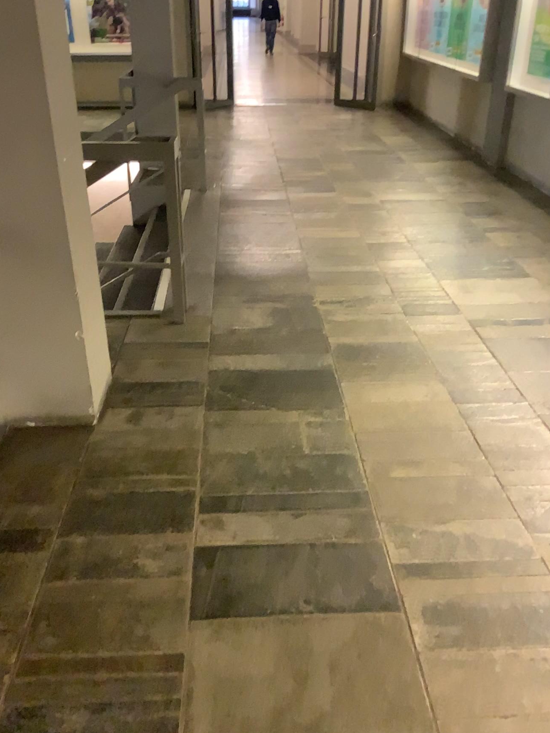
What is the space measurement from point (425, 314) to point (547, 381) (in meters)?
0.83

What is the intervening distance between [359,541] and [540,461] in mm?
825

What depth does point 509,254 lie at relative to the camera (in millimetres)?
4536

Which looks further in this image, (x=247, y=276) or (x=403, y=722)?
(x=247, y=276)

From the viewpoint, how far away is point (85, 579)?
1943mm

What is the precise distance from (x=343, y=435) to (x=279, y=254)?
2140mm

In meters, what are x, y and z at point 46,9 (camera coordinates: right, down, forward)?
(-0.68, -1.07, 2.02)

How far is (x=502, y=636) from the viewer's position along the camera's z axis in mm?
1774

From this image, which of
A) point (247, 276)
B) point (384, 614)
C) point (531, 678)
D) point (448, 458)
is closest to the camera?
point (531, 678)

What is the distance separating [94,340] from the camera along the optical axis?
2667 mm

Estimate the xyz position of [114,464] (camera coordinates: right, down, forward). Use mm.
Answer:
(-581, 353, 2438)

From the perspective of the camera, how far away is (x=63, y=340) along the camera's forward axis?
2.52 m

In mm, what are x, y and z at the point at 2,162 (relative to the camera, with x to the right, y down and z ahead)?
(-876, -658, 2171)

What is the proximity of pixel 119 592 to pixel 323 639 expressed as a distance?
1.92 feet

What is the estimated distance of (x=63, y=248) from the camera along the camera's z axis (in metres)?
2.38

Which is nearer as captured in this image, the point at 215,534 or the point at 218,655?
the point at 218,655

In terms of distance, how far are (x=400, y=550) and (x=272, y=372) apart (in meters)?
1.19

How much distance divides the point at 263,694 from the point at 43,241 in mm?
1587

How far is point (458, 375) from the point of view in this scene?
3.05 metres

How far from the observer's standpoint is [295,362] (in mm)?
3121

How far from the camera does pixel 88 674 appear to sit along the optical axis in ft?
5.45

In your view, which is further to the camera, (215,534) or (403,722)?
(215,534)

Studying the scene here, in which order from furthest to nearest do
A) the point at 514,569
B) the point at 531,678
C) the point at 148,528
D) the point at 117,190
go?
the point at 117,190
the point at 148,528
the point at 514,569
the point at 531,678
